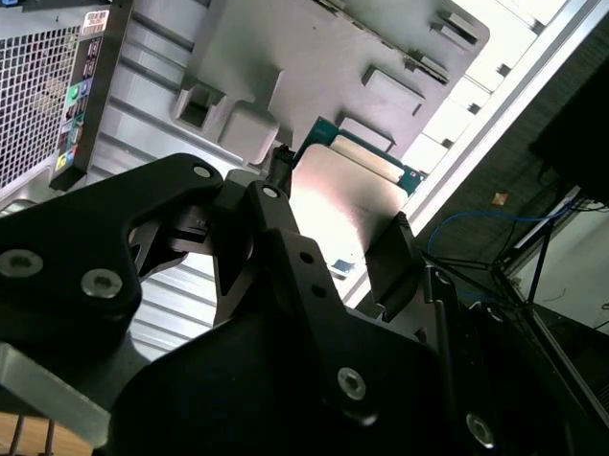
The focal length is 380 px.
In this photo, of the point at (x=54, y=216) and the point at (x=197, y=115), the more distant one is the point at (x=197, y=115).
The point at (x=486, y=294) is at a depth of 138.4 centimeters.
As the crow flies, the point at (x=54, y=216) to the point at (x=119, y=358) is 3.1 centimeters.
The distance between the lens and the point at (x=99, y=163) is 38.4 centimeters.
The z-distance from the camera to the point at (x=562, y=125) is 114.3 centimeters.
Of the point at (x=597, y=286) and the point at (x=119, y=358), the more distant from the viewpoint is the point at (x=597, y=286).
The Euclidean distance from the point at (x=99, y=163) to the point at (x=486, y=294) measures 136.4 centimeters.
